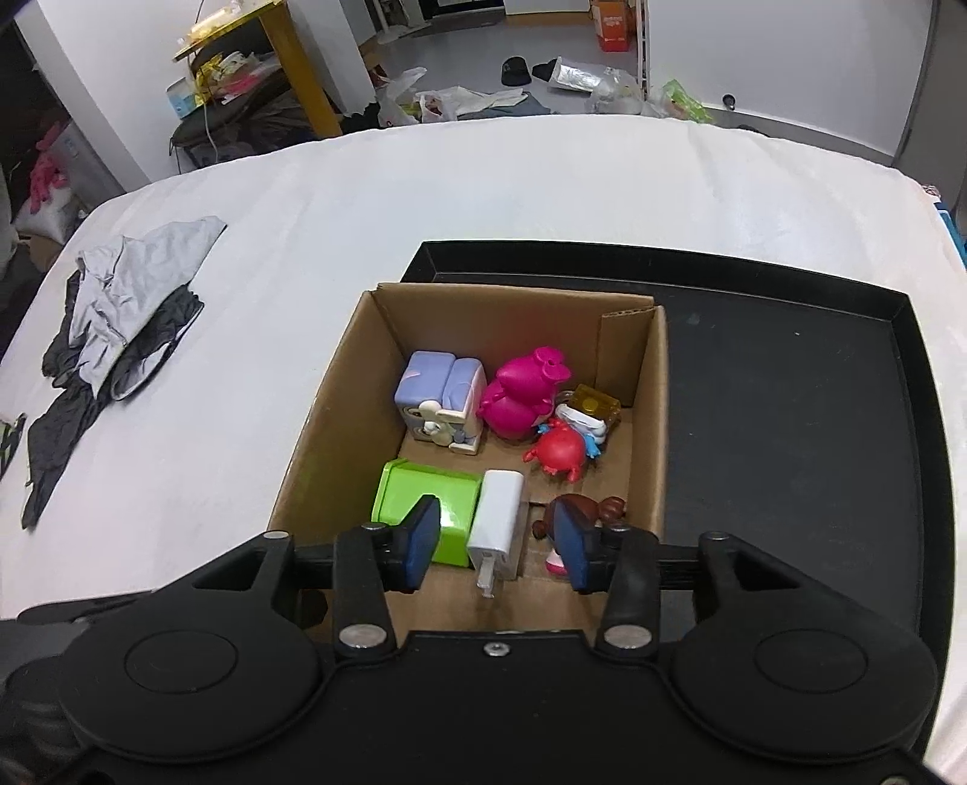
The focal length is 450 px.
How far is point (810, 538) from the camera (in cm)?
21.2
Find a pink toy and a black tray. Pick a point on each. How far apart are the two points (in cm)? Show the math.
Pink toy: pixel (518, 399), depth ≈ 23.4 cm
Black tray: pixel (807, 445), depth ≈ 23.8 cm
Difference across the image ≈ 18.9 cm
Depth difference = 23.8 - 23.4 = 0.4 cm
Straight-line distance = √(difference across the image² + depth difference²) = √(18.9² + 0.4²) = 18.9 cm
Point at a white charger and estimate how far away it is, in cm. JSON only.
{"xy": [498, 527], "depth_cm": 20.4}
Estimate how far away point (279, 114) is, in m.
1.193
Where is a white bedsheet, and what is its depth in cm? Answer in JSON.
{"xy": [176, 475], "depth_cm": 32.1}
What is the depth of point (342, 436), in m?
0.209
